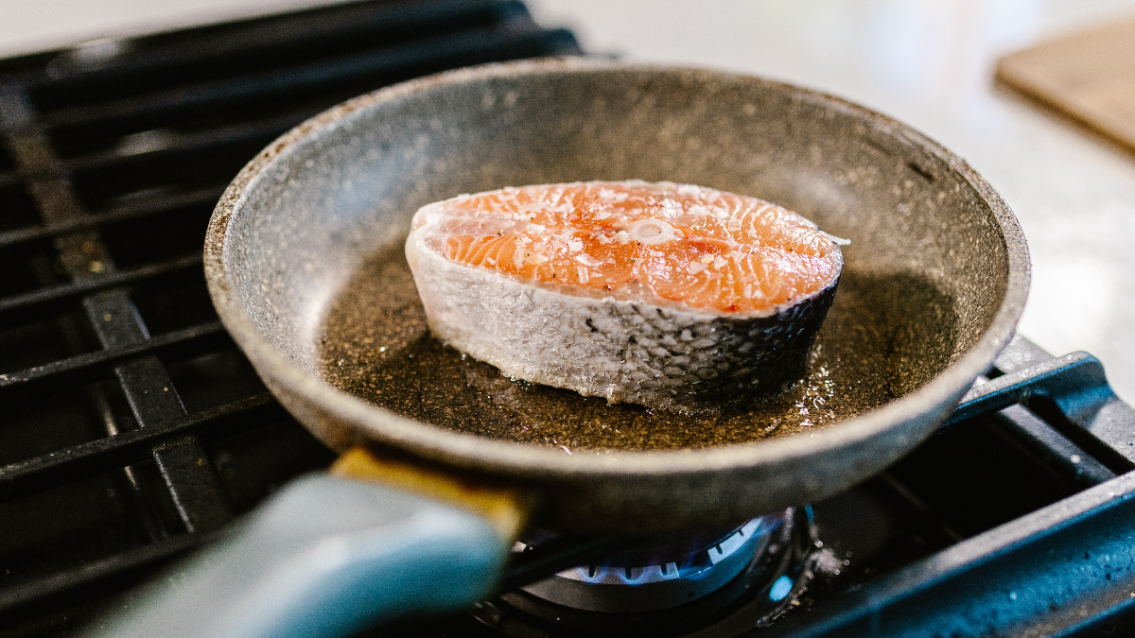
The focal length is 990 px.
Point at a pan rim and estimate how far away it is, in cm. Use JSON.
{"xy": [596, 460], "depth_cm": 23.5}
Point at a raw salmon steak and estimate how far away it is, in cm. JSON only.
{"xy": [628, 286], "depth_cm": 32.2}
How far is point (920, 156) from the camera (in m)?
0.356
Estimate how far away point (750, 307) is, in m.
0.311
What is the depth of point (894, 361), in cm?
34.7
